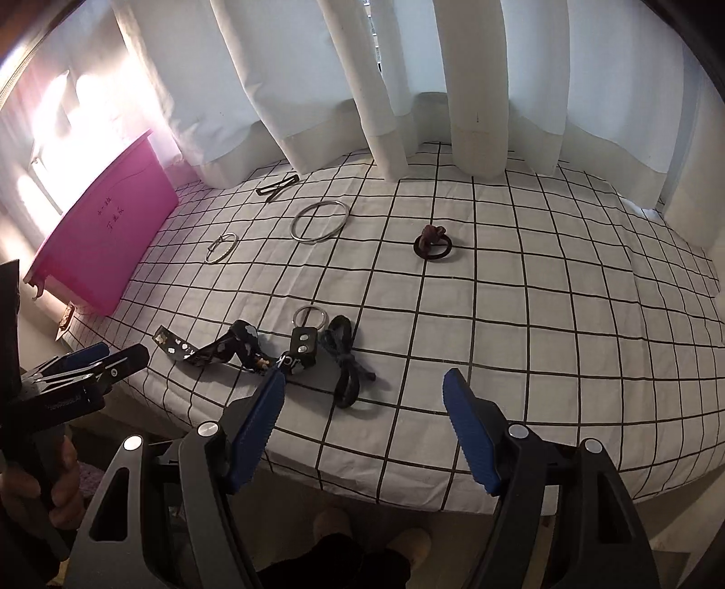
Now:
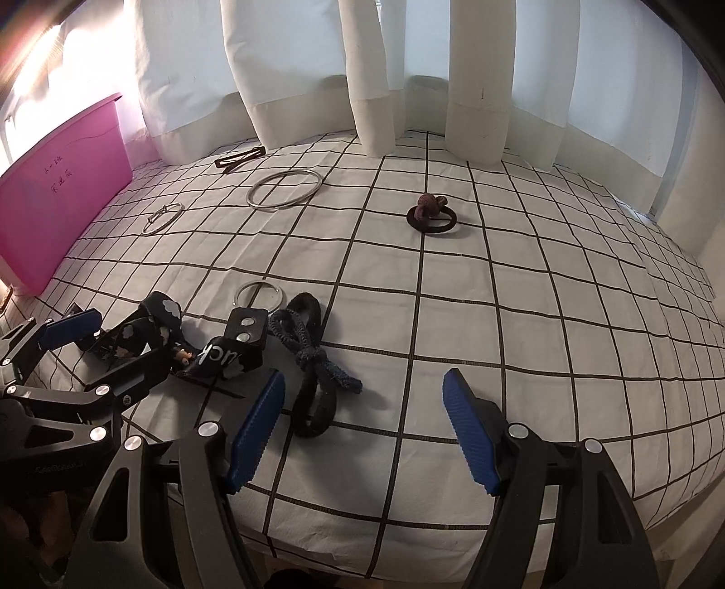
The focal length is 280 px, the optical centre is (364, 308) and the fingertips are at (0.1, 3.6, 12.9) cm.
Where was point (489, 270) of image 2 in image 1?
[473, 289]
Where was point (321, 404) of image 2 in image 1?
[351, 388]
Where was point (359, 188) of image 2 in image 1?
[378, 217]
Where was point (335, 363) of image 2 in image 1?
[359, 362]
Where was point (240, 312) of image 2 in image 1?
[299, 331]
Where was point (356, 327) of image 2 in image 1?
[373, 337]
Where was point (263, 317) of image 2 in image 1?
[314, 333]
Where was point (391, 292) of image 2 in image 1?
[398, 311]
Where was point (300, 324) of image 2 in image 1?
[337, 339]
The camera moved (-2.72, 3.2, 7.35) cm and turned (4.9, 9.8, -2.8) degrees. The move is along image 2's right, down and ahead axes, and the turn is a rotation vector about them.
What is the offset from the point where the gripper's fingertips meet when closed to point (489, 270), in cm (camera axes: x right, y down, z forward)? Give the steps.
In image 1: (473, 289)
Lens distortion: small
With the camera's turn undone = (473, 289) rotated by (-4.9, -9.8, 2.8) degrees = (421, 317)
Shift in x = 421 - 489 = -68 px
Pixels from centre = 421 - 364 = 57 px
Depth = (focal length * move right - pixels from centre * move ahead) / shift = (280 * (-2.72) - 57 * 7.35) / (-68) = (-761.6 - 418.95) / (-68) = -1180.55 / (-68) = 17.4 cm
Right of the camera ≈ 8.5 cm
Down from the camera ≈ -2.6 cm
Offset = (right, down, depth) - fingertips = (8.5, -2.6, 17.4) - (0.1, 3.6, 12.9) = (8.4, -6.2, 4.5) cm
Would closing now pinch that exact spot? no
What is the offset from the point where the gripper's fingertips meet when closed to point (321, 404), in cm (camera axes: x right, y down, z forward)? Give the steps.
In image 1: (351, 388)
Lens distortion: small
With the camera's turn undone = (351, 388) rotated by (-4.9, -9.8, 2.8) degrees = (296, 415)
Shift in x = 296 - 321 = -25 px
Pixels from centre = 296 - 364 = -68 px
Depth = (focal length * move right - pixels from centre * move ahead) / shift = (280 * (-2.72) - (-68) * 7.35) / (-25) = (-761.6 - (-499.8)) / (-25) = -261.8 / (-25) = 10.5 cm
Right of the camera ≈ -1.7 cm
Down from the camera ≈ 3.8 cm
Offset = (right, down, depth) - fingertips = (-1.7, 3.8, 10.5) - (0.1, 3.6, 12.9) = (-1.8, 0.2, -2.4) cm
Would closing now pinch that exact spot? yes
